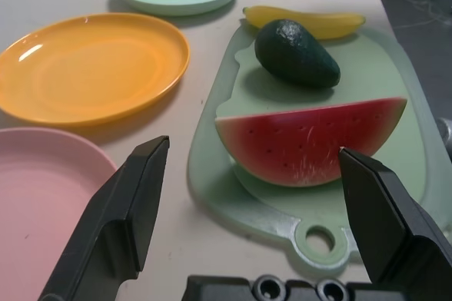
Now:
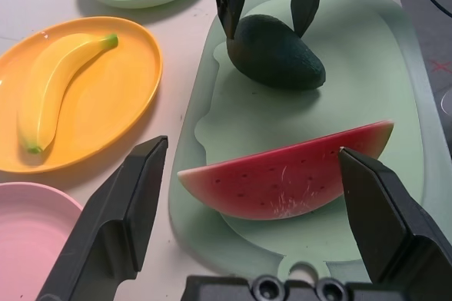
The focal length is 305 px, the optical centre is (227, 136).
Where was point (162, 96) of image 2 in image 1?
[184, 84]
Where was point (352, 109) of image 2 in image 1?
hidden
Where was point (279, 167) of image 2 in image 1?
[307, 126]
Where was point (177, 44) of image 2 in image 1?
[201, 46]
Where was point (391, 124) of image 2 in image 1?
[404, 101]
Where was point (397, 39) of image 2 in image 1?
[397, 64]
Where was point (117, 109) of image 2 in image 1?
[142, 87]
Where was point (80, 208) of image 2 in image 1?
[105, 156]
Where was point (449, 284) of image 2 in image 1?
on the gripper
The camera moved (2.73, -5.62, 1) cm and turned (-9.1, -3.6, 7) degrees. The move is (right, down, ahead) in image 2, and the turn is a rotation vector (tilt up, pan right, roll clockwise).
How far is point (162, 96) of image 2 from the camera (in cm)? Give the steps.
Same point in image 1: (184, 84)
Lens distortion: small
With the camera's turn undone = (184, 84) rotated by (9.1, 3.6, -7) degrees = (193, 38)
Parallax in y = 38 - 96 = -58 px
Pixels from centre = 38 - 136 = -98 px
Depth = (focal length * move down - pixels from centre * move ahead) / parallax = (305 * (-5.62) - (-98) * 1) / (-58) = (-1714.1 - (-98)) / (-58) = -1616.1 / (-58) = 27.9 cm
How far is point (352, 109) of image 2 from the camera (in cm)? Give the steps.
Same point in image 1: hidden, so can't triangulate
Estimated depth ~ 24.1 cm
